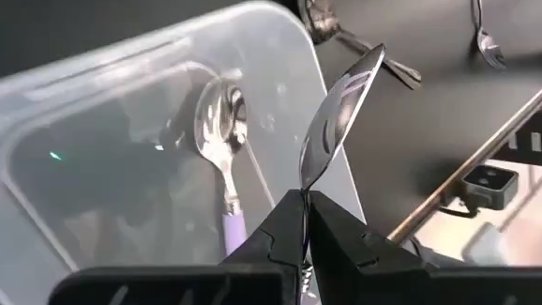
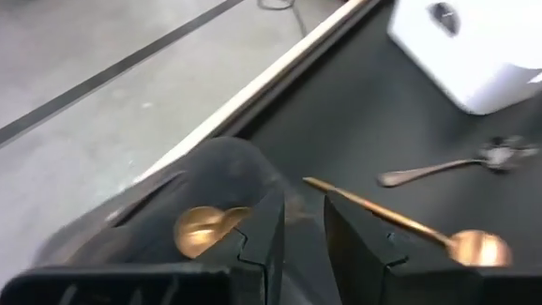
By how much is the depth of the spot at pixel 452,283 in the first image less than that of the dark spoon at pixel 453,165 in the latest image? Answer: 27.0 centimetres.
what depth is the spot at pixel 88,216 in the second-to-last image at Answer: 16.9 centimetres.
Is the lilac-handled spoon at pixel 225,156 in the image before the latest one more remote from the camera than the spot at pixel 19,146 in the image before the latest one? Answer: Yep.
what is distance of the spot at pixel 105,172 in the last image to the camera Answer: 116.2 centimetres.
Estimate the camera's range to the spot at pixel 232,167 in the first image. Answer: 21.2 centimetres.
